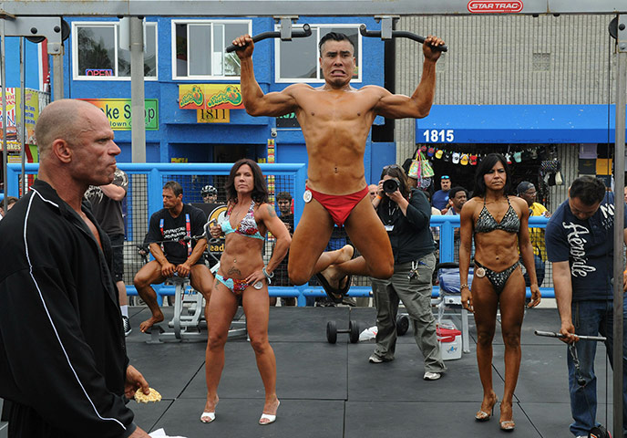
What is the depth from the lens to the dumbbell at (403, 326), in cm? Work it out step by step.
Edges: (402, 314), (402, 335)
Real span across the line of sight ~ 26.2 cm
Span in the image = 335 - 314 = 21 px
Focal length ~ 660 px
Distance = focal length * real span / span in the image = 660 * 26.2 / 21 = 823.4 cm
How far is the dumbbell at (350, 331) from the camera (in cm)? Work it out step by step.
Edges: (325, 332), (360, 332)
Real span across the line of sight ~ 40.1 cm
Span in the image = 360 - 325 = 35 px
Distance = focal length * real span / span in the image = 660 * 40.1 / 35 = 756.2 cm
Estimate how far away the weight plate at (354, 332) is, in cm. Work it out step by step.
Edges: (354, 321), (354, 343)
Real span across the line of sight ~ 26.4 cm
Span in the image = 343 - 321 = 22 px
Distance = focal length * real span / span in the image = 660 * 26.4 / 22 = 792.0 cm
